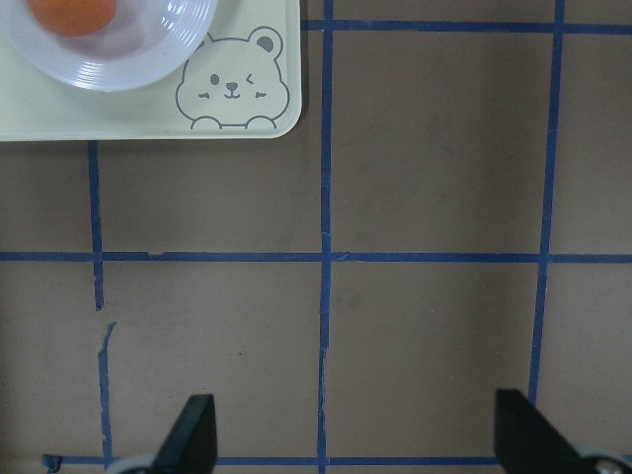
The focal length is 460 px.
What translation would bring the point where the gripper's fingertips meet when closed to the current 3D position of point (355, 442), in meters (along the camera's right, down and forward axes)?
(0.028, 0.180, 0.363)

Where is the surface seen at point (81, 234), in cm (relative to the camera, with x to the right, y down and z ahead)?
(-25.3, 0.1, 48.0)

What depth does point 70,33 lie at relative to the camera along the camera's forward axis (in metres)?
0.434

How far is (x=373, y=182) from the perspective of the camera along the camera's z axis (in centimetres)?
48.4

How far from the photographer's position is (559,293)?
0.504 m

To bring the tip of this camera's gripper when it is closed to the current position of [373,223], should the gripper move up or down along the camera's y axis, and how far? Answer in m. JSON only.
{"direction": "up", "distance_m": 0.071}

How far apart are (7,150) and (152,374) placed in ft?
0.922

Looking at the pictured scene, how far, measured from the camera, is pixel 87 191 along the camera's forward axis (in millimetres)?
476

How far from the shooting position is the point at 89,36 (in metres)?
0.450

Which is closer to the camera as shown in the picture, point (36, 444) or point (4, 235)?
point (4, 235)

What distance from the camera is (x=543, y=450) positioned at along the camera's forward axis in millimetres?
114

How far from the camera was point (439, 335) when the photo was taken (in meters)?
0.508

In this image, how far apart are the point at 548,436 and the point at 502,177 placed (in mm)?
409

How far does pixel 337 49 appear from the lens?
0.464 m

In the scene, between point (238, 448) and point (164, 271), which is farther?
point (238, 448)

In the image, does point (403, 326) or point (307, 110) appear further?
point (403, 326)

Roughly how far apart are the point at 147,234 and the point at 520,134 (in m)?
0.407

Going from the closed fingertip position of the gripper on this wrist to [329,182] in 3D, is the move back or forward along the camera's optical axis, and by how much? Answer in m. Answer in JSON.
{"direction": "forward", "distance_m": 0.323}

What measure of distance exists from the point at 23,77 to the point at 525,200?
0.538 meters

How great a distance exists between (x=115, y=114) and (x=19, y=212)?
0.146 metres

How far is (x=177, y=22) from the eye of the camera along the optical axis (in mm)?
454

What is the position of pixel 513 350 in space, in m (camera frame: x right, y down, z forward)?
(0.215, 0.130, 0.512)

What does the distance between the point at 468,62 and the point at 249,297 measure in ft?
1.107

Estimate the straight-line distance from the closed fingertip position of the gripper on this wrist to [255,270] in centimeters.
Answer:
34.4

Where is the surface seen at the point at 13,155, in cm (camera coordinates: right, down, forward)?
(-32.0, -8.1, 47.1)
